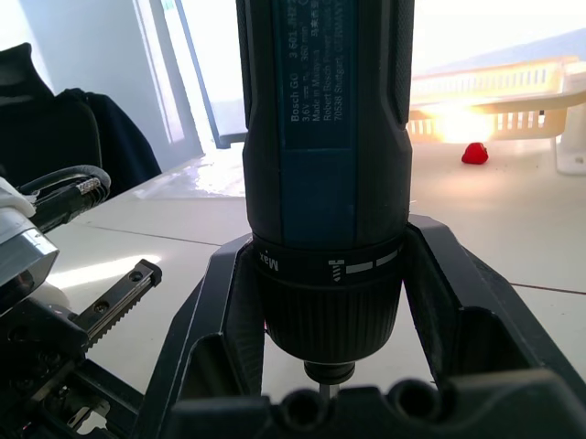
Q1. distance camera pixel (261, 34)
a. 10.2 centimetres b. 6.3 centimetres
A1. b

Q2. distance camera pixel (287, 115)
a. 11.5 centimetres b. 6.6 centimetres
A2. b

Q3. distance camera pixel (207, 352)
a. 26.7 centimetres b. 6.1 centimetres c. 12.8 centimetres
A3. b

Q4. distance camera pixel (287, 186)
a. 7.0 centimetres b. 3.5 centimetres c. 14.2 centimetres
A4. a

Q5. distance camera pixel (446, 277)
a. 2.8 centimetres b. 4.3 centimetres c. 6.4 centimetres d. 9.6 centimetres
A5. c

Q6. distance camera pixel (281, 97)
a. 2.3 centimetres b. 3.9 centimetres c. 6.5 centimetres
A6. c

